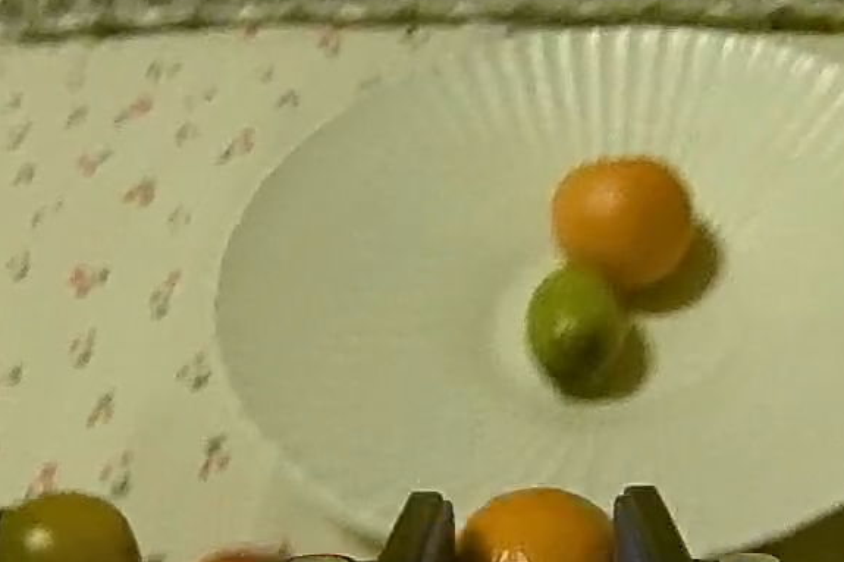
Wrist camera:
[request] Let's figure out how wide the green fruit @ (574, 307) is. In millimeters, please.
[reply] 27 millimeters
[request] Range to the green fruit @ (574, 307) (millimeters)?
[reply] 285 millimeters
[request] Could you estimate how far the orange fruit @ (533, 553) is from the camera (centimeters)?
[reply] 12.7 centimeters
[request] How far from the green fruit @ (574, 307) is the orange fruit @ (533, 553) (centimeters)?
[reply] 16.0 centimeters
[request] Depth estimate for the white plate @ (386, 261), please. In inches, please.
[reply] 12.6 inches
